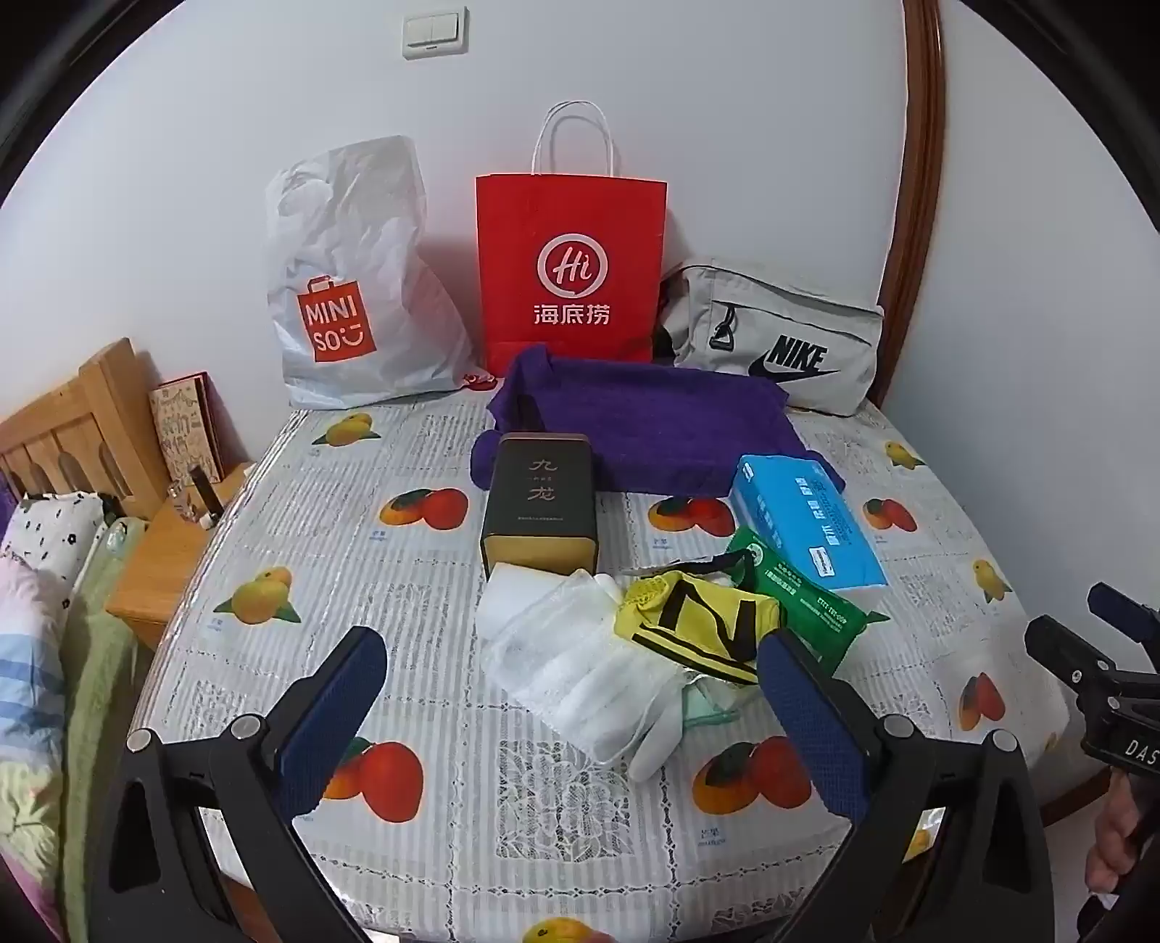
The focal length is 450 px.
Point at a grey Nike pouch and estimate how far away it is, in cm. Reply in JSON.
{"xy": [784, 342], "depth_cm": 52.2}
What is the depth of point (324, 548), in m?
0.35
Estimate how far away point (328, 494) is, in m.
0.40
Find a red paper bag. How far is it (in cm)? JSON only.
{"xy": [573, 269], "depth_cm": 49.0}
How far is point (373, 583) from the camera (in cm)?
32.8
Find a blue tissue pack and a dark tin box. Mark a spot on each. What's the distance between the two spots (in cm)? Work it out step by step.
Blue tissue pack: at (805, 523), depth ≈ 31.6 cm
Dark tin box: at (541, 501), depth ≈ 31.5 cm
Offset in the image plane ≈ 20.6 cm
Depth offset = 31.6 − 31.5 = 0.1 cm
Distance = √(offset in the image plane² + depth offset²) = √(20.6² + 0.1²) = 20.6 cm
